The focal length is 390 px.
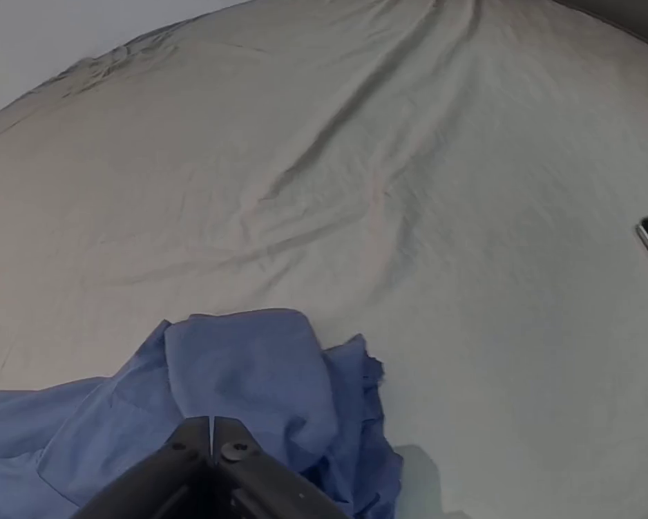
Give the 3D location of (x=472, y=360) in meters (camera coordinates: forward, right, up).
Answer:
(0.239, 0.097, -0.063)

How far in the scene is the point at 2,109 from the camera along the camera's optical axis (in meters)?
1.05

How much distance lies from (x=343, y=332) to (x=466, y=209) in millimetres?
152

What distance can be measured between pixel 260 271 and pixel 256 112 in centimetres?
28.5

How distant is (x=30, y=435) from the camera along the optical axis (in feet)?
0.68

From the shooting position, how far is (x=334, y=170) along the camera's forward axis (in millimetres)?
385

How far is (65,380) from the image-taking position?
10.23 inches

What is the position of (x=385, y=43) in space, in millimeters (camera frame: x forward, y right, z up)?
(594, 120, 352)

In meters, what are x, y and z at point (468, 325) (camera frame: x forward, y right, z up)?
(0.255, 0.098, -0.043)

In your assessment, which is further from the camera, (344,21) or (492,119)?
(344,21)

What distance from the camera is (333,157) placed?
1.312ft

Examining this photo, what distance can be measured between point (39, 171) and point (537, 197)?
2.387ft

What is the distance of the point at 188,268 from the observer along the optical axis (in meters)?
0.33

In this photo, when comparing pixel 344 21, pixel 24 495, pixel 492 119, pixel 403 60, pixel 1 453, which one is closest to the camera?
pixel 24 495

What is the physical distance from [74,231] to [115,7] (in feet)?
3.58

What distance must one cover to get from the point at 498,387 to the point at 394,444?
0.07 m

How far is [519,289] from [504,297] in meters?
0.01

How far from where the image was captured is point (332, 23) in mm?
734

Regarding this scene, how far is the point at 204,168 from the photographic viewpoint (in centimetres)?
43.1

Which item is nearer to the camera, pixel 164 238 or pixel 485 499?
pixel 485 499

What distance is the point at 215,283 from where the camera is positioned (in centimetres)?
31.0

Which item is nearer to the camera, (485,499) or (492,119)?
(485,499)

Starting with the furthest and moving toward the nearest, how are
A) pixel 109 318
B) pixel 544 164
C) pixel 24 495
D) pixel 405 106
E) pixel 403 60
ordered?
pixel 403 60 > pixel 405 106 > pixel 544 164 > pixel 109 318 > pixel 24 495
